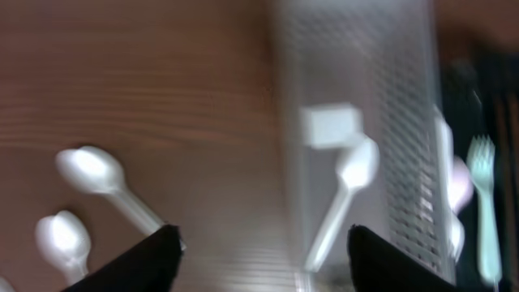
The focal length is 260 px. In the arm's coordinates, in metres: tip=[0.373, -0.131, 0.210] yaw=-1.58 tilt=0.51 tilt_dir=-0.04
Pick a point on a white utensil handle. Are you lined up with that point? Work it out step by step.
White utensil handle: at (334, 219)
Where the gripper would land: (257, 184)
Gap right in the picture ≈ 0.091 m
Gap up in the picture ≈ -0.040 m
Picture right, in the arm's axes = (cos(yaw), sin(yaw)) = (cos(-1.58), sin(-1.58)) = (-0.009, -1.000)
Picture up, in the arm's axes = (-sin(yaw), cos(yaw)) = (1.000, -0.009)
Move = gap right × picture right + gap up × picture up = 0.091 × (-0.009, -1.000) + (-0.040) × (1.000, -0.009) = (-0.041, -0.091) m
New position = tip + move = (0.373, -0.131) + (-0.041, -0.091) = (0.332, -0.222) m
Length of the move = √((-0.041)² + (-0.091)²) = 0.100 m
Lined up (within 0.02 m)? 0.100 ≥ 0.02, so no
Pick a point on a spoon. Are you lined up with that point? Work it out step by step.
Spoon: at (62, 234)
Where the gripper would land: (257, 184)
Gap right in the picture ≈ -0.234 m
Gap up in the picture ≈ -0.062 m
Picture right, in the arm's axes = (cos(yaw), sin(yaw)) = (cos(-1.58), sin(-1.58)) = (-0.009, -1.000)
Picture up, in the arm's axes = (-sin(yaw), cos(yaw)) = (1.000, -0.009)
Move = gap right × picture right + gap up × picture up = -0.234 × (-0.009, -1.000) + (-0.062) × (1.000, -0.009) = (-0.060, 0.235) m
New position = tip + move = (0.373, -0.131) + (-0.060, 0.235) = (0.313, 0.104) m
Length of the move = √((-0.060)² + 0.235²) = 0.243 m
Lined up (within 0.02 m)? 0.243 ≥ 0.02, so no
